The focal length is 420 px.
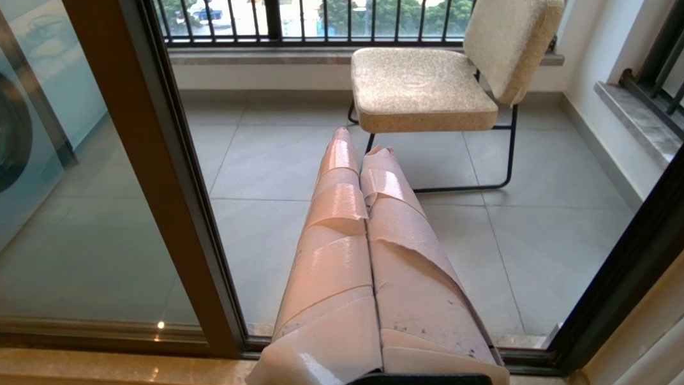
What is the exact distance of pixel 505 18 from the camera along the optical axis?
5.093 ft

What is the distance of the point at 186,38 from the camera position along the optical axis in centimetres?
236.1

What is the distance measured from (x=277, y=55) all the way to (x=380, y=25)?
23.15 inches

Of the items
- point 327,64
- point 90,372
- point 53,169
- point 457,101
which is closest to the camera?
point 53,169

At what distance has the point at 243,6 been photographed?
2.23m

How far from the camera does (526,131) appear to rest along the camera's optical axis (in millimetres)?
2140

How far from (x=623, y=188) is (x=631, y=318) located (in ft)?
3.64

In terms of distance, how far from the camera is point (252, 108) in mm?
2385

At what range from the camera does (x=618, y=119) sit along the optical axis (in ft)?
6.04

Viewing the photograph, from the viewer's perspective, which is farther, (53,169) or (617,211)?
(617,211)

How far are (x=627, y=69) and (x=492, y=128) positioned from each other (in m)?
0.82

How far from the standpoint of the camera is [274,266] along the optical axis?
154.6cm

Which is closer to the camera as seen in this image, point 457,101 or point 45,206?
point 45,206

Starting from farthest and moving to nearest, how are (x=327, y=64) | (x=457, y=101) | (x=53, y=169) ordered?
(x=327, y=64)
(x=457, y=101)
(x=53, y=169)

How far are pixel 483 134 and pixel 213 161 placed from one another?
4.508 ft

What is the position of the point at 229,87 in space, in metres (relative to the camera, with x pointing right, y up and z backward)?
(-0.667, 0.619, -2.407)

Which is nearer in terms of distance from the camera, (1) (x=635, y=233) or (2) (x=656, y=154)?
(1) (x=635, y=233)

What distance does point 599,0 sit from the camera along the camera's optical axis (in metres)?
1.94

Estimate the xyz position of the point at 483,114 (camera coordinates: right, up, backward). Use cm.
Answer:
(53.0, 29.2, -158.1)

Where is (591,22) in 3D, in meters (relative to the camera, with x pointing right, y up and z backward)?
(1.184, 0.810, -2.007)

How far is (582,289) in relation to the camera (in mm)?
1457

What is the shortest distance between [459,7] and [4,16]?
205.6 centimetres

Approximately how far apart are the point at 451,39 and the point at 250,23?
1.11 meters
